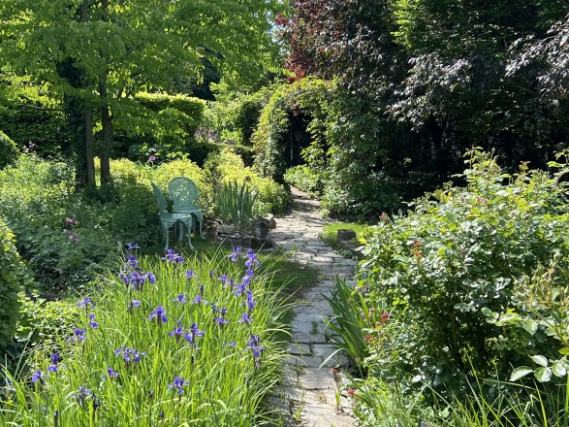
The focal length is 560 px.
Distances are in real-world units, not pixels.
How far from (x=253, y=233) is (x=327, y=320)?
10.8ft

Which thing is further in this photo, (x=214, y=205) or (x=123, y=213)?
(x=214, y=205)

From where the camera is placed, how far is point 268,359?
314 cm

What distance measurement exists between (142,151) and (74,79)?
5871 mm

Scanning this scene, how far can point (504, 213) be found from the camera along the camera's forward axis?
2.59 meters

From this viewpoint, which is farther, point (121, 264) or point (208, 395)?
point (121, 264)

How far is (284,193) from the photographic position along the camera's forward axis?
11.0m

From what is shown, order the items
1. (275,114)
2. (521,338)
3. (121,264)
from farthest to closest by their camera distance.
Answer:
(275,114)
(121,264)
(521,338)

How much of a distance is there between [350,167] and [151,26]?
4.42m

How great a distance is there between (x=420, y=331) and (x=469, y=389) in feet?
1.16

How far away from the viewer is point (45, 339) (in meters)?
3.50

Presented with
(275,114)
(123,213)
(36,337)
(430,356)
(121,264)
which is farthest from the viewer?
(275,114)

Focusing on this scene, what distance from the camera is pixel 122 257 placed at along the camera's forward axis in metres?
5.11

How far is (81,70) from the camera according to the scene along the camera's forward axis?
8002mm

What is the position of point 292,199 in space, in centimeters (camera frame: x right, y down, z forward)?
(17, -31, 1225)

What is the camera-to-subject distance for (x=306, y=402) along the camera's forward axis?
315 cm

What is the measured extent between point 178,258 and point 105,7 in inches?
220

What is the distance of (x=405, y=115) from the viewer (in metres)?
8.77

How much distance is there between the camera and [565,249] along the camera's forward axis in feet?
8.31

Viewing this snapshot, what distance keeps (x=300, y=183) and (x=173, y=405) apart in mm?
11838

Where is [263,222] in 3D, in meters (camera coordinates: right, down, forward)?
(-0.31, 0.13, 8.09)

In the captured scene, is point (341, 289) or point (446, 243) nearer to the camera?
point (446, 243)

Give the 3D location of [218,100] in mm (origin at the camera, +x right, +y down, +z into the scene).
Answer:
(-3000, -5139, 25424)
